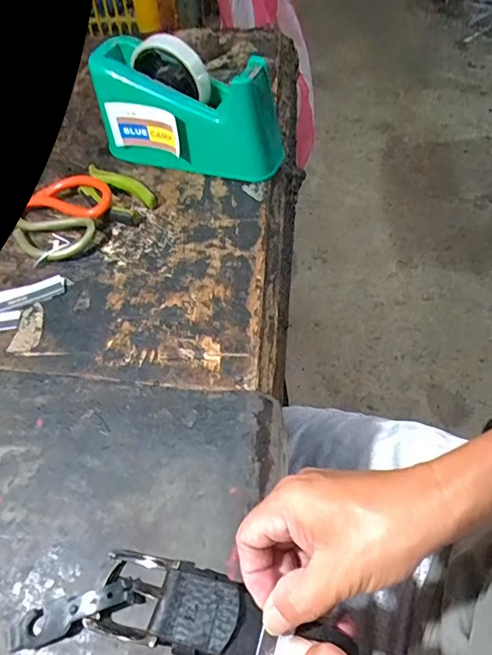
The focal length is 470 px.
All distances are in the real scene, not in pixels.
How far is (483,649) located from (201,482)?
202 millimetres

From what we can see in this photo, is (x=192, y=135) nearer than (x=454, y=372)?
Yes

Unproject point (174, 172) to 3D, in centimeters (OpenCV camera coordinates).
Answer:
(-7.9, -17.1, 52.2)

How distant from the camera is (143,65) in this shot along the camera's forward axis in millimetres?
477

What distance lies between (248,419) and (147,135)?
0.33m

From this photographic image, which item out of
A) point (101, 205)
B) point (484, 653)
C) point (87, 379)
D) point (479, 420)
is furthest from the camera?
point (479, 420)

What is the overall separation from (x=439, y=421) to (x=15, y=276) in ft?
3.47

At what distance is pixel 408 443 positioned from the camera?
474 millimetres

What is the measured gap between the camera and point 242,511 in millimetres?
323

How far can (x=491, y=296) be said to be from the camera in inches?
54.21

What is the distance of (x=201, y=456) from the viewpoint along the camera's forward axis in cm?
34.5

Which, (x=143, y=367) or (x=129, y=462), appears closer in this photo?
(x=129, y=462)

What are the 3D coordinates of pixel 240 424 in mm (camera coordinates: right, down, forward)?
(-4, 72, 354)

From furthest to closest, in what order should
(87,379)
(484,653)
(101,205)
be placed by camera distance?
(101,205) > (87,379) > (484,653)

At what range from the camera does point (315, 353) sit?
4.132ft

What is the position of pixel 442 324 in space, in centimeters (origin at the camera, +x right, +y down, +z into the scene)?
(55.0, -0.7, 132.9)

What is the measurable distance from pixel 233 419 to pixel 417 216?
138.6cm

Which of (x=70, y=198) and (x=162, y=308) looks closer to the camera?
(x=162, y=308)

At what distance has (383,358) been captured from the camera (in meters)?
1.26

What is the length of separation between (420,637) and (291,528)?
0.18m

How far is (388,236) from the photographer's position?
1.51 m

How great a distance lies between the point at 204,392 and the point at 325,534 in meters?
0.15

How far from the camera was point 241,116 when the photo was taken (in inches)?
17.80
